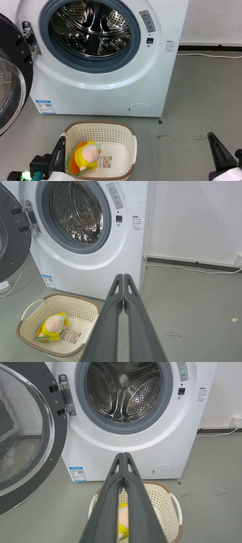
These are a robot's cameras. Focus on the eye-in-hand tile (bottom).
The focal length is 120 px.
Does the spot at [21, 424] or the spot at [51, 502] sit farther from the camera?
the spot at [51, 502]
Report the point-to-point distance between the spot at [21, 424] and the spot at [26, 506].
502 mm
What's the depth to the spot at [224, 379]?
807 mm
What depth does the camera see the spot at [86, 481] at?
694 mm
If I'm looking through this camera, how far away is the spot at [182, 470]?
631 mm
Who is nearer to the camera, the spot at [26, 506] or the spot at [192, 404]?
the spot at [192, 404]
